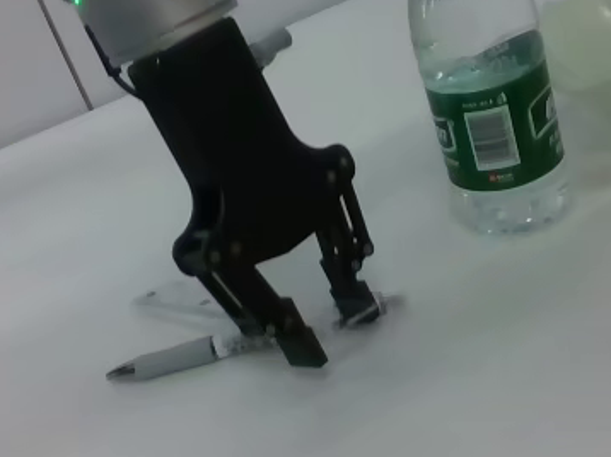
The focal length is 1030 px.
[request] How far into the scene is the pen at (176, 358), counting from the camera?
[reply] About 49.6 centimeters.
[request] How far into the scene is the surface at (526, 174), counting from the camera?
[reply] About 49.4 centimeters.
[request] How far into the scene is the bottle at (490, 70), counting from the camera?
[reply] About 47.0 centimeters.
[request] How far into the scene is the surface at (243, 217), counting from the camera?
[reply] About 40.6 centimeters.
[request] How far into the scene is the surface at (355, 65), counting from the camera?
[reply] About 80.3 centimeters.
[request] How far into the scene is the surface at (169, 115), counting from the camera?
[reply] About 38.6 centimeters.
